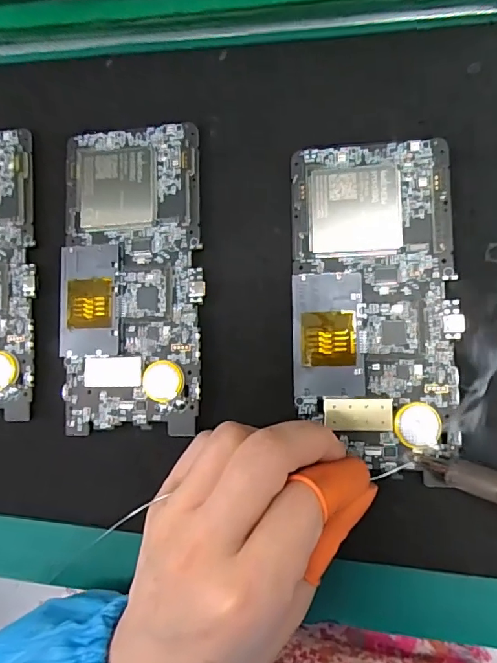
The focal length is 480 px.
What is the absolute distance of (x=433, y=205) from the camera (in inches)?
8.52

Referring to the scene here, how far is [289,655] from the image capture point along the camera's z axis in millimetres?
285

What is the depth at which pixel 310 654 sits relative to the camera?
11.19 inches

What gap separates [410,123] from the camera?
0.734ft

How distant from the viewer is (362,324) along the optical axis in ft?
0.717

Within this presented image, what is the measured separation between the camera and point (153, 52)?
0.245 m

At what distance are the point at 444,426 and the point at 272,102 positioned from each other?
175 mm

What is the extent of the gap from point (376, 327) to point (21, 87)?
0.225 meters

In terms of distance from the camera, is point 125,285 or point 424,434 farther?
point 125,285

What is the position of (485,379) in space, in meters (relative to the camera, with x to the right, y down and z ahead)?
(0.101, 0.020, 0.204)

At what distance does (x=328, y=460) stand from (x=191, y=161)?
156 millimetres

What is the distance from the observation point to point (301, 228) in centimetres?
22.5

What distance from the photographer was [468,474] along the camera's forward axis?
0.188m

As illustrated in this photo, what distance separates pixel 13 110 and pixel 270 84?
13.9 centimetres

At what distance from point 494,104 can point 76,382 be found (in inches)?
9.41

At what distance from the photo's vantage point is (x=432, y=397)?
0.212m

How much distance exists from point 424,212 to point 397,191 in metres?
0.016

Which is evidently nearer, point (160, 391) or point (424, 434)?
point (424, 434)

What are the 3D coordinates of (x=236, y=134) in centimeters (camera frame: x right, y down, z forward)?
(-0.6, -10.0, 24.1)

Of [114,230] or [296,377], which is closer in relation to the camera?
[296,377]

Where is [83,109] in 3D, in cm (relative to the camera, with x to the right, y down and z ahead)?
(-8.6, -11.6, 24.8)
